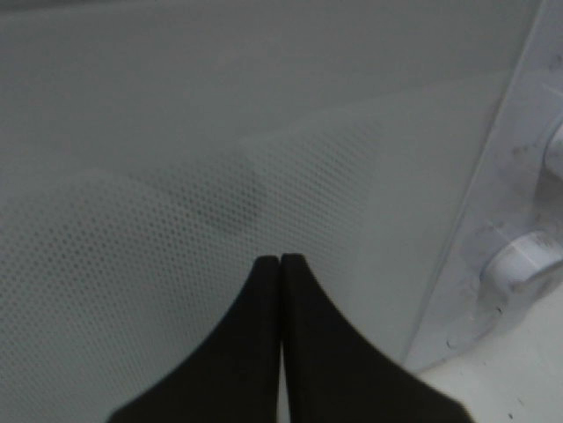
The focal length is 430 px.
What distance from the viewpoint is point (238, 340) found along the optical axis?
78mm

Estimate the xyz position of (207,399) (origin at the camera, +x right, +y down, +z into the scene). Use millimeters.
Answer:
(-10, 28, 60)

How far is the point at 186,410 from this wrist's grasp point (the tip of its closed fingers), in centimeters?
6.5

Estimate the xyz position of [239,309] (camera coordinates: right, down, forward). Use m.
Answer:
(-0.008, 0.024, 0.089)

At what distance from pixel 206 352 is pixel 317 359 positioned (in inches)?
0.75

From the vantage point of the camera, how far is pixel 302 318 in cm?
8.6

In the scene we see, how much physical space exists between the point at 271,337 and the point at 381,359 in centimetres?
2.0

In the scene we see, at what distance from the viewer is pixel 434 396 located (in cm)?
6.0

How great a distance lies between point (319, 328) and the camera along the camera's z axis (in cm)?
8.2

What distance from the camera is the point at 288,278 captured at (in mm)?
102

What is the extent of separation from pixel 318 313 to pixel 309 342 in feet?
0.04

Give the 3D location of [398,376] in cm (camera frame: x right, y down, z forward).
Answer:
(1.8, 2.8, 6.6)

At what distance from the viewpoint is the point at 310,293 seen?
0.10 m

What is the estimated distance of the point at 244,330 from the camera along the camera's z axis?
0.267ft

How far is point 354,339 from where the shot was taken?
0.257 feet

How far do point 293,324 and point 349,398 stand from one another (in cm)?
2.6

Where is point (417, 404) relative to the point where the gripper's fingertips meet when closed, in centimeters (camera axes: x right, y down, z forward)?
(1.8, -0.4, -6.3)

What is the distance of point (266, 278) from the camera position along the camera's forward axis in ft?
0.34

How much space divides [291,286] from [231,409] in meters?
0.04
